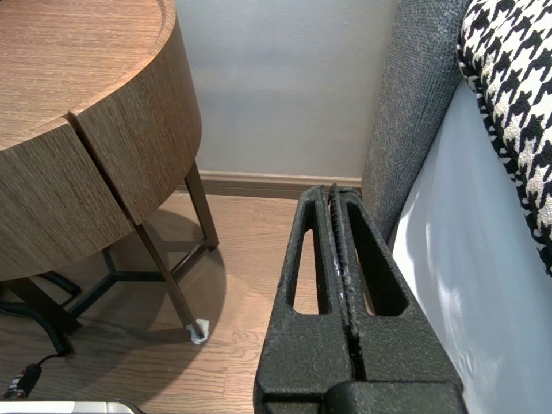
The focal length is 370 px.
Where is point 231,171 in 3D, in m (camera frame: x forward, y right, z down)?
(0.927, -0.111, -0.089)

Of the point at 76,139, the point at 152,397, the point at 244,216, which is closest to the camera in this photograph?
the point at 76,139

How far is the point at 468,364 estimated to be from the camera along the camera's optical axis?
280mm

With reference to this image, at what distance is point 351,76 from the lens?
656 mm

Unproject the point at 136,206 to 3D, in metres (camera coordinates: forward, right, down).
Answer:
(0.386, -0.144, -0.001)

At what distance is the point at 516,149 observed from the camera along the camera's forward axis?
0.19 m

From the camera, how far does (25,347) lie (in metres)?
0.74

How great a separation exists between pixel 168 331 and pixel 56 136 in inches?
22.09

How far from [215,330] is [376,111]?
516 millimetres

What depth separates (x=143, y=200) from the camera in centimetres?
39.0

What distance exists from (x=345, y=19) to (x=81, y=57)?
399mm

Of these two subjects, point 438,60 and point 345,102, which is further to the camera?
point 345,102

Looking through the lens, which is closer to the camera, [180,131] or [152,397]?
[180,131]

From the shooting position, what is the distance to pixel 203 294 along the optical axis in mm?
801

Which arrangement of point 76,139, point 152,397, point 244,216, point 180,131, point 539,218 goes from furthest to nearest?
point 244,216 > point 152,397 > point 180,131 > point 76,139 > point 539,218

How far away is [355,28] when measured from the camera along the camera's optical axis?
58.6 centimetres

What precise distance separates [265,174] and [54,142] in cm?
64.3

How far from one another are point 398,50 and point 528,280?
12.66 inches

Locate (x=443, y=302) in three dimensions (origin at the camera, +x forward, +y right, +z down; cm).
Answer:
(32.7, 15.0, 8.5)

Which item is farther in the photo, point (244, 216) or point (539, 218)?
point (244, 216)

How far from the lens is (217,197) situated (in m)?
0.98

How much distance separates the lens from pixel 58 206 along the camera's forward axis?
32.4cm

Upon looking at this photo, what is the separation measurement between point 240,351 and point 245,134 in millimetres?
450
